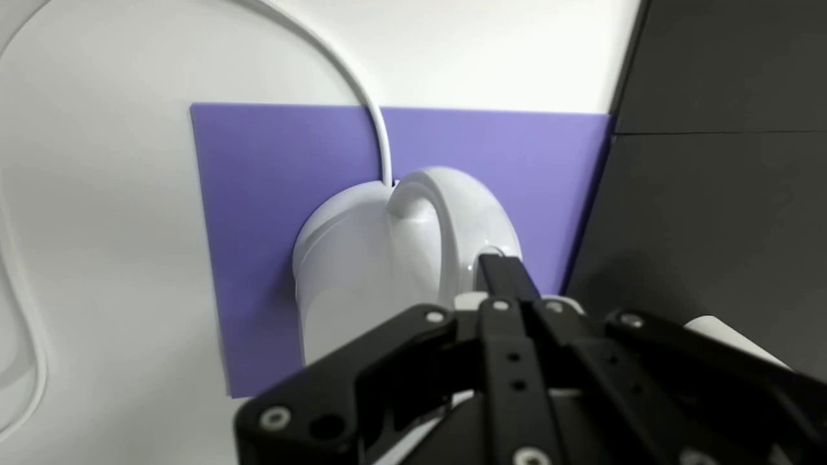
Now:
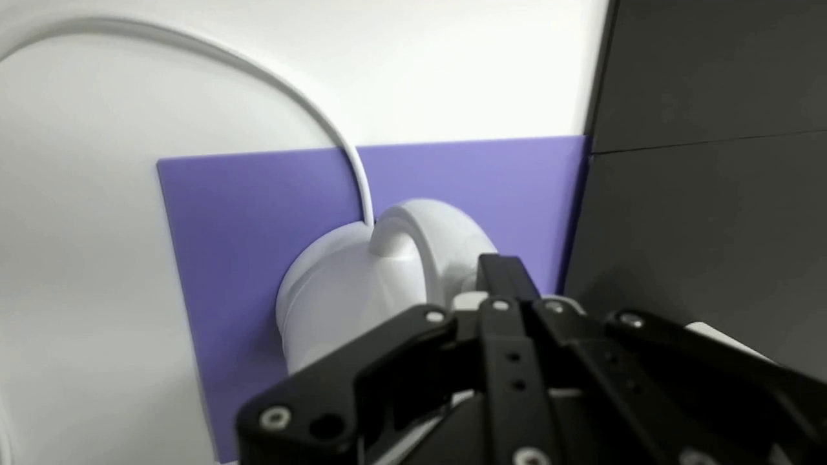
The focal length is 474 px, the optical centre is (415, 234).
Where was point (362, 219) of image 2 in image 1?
[380, 179]
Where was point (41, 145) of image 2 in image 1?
[85, 82]
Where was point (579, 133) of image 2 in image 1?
[604, 111]
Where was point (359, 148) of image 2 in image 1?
[383, 108]
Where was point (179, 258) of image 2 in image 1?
[206, 202]
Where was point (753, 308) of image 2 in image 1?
[766, 305]
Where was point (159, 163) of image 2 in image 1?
[192, 107]
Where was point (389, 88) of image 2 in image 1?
[417, 51]
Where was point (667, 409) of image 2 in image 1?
on the gripper
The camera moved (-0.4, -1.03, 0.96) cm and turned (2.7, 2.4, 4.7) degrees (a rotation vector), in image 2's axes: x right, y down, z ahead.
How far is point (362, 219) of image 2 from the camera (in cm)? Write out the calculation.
In image 1: (380, 179)
Lens distortion: small
Without the rotation = (380, 179) rotated by (-2.7, -2.4, -4.7) degrees = (357, 205)
Parallax in y = 205 - 219 = -14 px
Pixels from centre = 205 - 234 = -29 px
Depth = (focal length * move down - pixels from centre * move ahead) / parallax = (474 * (-1.03) - (-29) * 0.96) / (-14) = (-488.22 - (-27.84)) / (-14) = -460.38 / (-14) = 32.9 cm
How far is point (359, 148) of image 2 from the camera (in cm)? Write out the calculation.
In image 1: (383, 108)
Lens distortion: small
Without the rotation = (383, 108) rotated by (-2.7, -2.4, -4.7) degrees = (354, 135)
Parallax in y = 135 - 148 = -13 px
Pixels from centre = 135 - 234 = -99 px
Depth = (focal length * move down - pixels from centre * move ahead) / parallax = (474 * (-1.03) - (-99) * 0.96) / (-13) = (-488.22 - (-95.04)) / (-13) = -393.18 / (-13) = 30.2 cm
